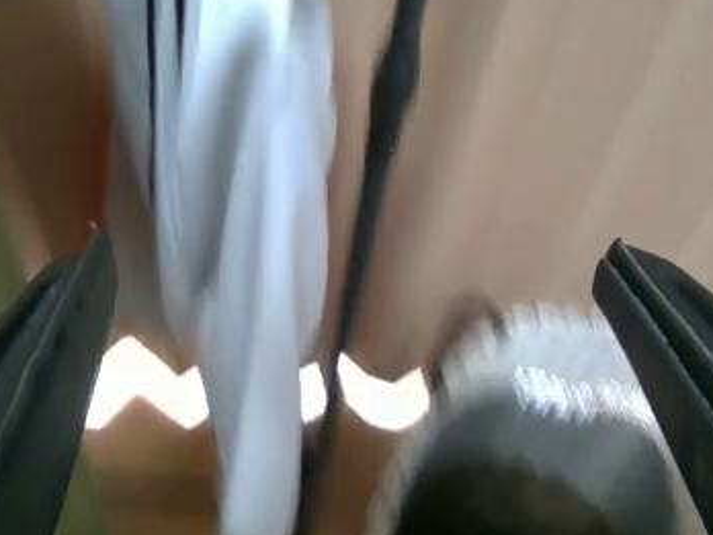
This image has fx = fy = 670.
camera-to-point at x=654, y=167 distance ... 919 millimeters.
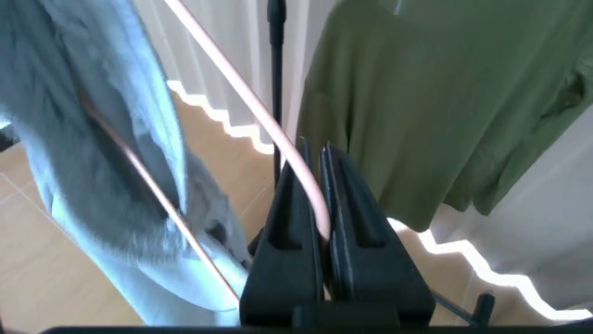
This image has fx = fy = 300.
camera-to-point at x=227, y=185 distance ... 1126 millimeters.
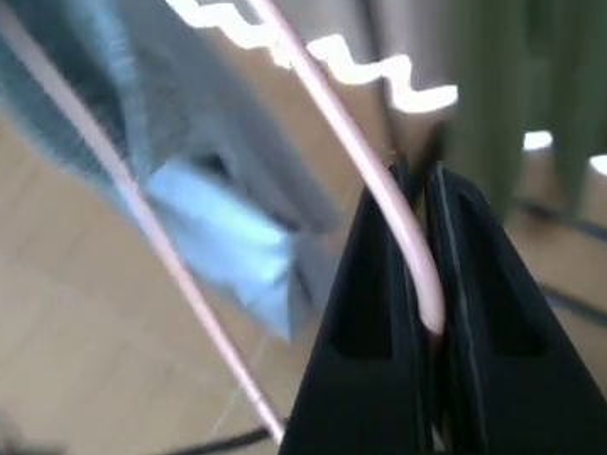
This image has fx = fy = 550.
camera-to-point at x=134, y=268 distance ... 1257 millimeters.
